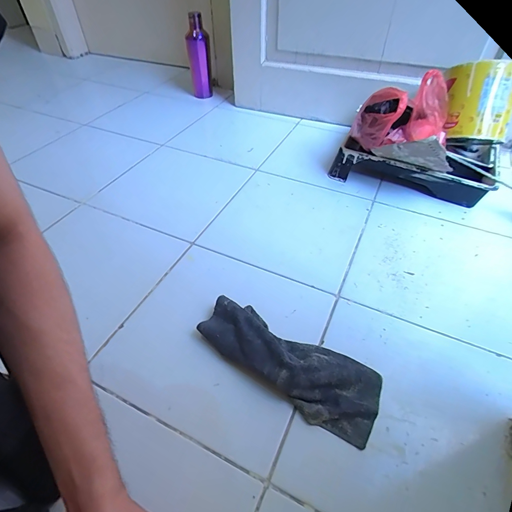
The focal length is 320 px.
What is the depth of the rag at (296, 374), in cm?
46.4
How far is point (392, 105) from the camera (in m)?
0.63
